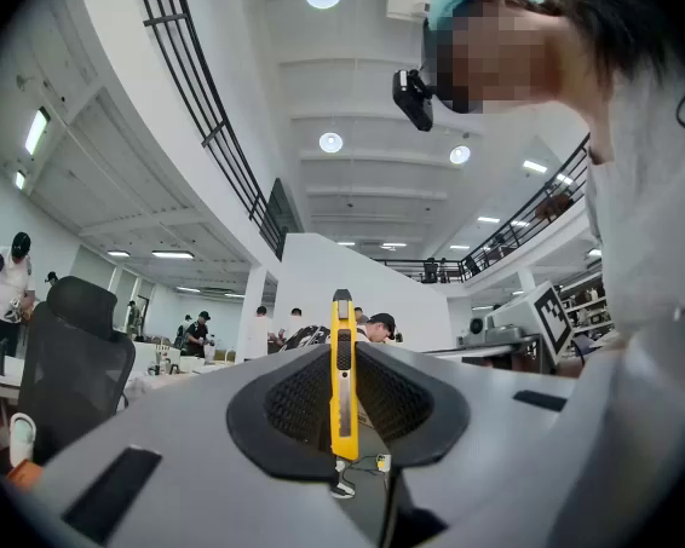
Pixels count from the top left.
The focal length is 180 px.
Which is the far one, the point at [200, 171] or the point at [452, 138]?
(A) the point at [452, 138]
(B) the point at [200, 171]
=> A
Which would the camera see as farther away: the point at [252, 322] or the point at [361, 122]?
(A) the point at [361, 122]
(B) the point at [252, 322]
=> A
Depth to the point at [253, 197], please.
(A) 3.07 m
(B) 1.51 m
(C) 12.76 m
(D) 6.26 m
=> A
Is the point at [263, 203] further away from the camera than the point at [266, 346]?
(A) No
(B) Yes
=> B
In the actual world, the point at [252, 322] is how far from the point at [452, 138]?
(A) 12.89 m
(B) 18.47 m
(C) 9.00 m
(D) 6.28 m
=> D
